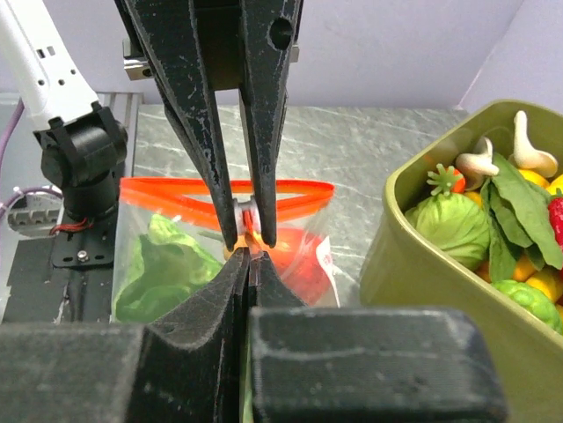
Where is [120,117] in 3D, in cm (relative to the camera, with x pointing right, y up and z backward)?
(-28.3, 16.4, -65.3)

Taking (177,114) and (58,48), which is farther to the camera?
(58,48)

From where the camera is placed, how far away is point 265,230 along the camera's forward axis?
0.493ft

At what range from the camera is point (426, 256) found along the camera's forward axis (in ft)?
1.078

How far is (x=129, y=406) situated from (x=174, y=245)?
0.531 feet

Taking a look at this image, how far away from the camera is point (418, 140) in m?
0.754

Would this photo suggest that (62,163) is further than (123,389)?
Yes

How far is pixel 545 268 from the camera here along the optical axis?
43.0 centimetres

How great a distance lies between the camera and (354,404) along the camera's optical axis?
0.030 m

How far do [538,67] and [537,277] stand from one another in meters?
0.476

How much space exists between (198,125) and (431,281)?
0.282 metres

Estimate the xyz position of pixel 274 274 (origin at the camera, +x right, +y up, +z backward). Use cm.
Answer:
(-0.2, -1.9, -11.6)

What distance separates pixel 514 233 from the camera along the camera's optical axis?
0.425 meters

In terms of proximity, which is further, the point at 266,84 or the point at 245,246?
the point at 245,246

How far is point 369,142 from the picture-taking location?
2.374ft

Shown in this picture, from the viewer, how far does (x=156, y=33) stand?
0.116 metres

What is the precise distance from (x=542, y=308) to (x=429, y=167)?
0.645ft
